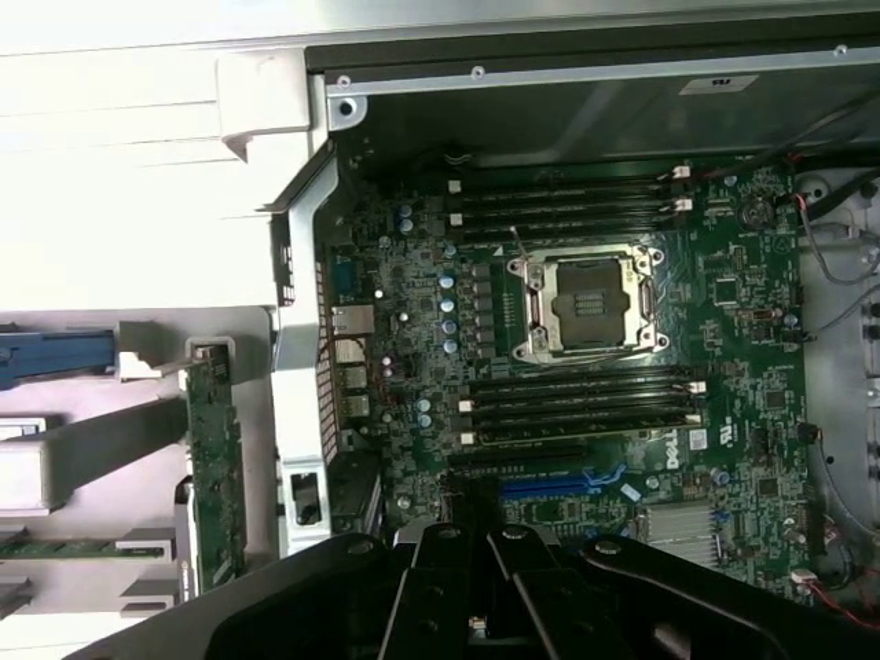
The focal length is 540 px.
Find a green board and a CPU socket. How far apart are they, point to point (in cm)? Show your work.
Green board: pixel (725, 278), depth: about 35.3 cm
CPU socket: pixel (587, 305), depth: about 34.8 cm
Difference in the image plane: about 9.4 cm
Depth difference = 35.3 - 34.8 = 0.5 cm
Distance = sqrt(difference in the image plane^2 + depth difference^2) = sqrt(9.4^2 + 0.5^2) = 9.4 cm
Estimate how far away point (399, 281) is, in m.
0.349
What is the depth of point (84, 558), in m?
0.338
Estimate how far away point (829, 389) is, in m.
0.366
